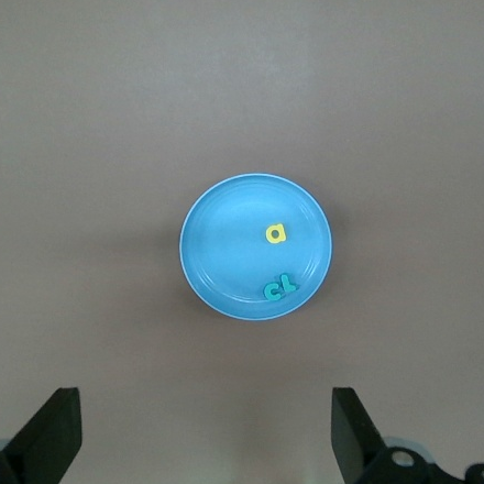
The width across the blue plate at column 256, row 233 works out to 198 mm.
